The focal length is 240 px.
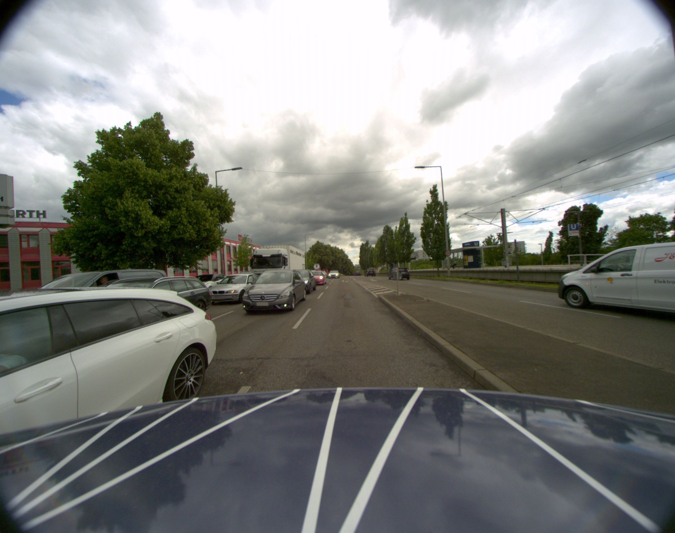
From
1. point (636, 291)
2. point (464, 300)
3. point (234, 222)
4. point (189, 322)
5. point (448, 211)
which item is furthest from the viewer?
point (448, 211)

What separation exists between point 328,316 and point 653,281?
8.32m

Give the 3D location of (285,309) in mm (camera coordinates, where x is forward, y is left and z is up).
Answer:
(8246, 1783, -1470)

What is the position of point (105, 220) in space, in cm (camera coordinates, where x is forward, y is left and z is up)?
(1439, 1371, 272)

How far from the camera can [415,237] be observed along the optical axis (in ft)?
121

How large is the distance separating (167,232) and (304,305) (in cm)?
957

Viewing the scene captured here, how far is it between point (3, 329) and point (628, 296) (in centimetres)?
1059

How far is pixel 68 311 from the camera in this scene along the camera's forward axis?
2.08m

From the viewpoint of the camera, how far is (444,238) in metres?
25.2

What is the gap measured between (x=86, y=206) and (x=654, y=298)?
2334 centimetres

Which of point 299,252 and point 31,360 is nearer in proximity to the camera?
point 31,360

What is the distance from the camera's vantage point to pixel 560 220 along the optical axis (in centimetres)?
4165

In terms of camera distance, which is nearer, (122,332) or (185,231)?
(122,332)

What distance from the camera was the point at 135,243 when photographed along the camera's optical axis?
13.0 meters

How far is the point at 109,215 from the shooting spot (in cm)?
1218

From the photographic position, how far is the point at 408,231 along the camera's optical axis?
36.3 metres

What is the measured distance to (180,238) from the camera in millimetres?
14199

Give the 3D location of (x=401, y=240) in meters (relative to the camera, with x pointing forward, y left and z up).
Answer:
(36.58, -9.91, 4.04)

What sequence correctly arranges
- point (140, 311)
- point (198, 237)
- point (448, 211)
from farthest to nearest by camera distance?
point (448, 211) > point (198, 237) > point (140, 311)

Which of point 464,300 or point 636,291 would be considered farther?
point 464,300

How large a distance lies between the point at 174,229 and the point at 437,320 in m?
15.2

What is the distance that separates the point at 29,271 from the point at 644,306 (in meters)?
44.2

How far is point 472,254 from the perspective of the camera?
31380 millimetres
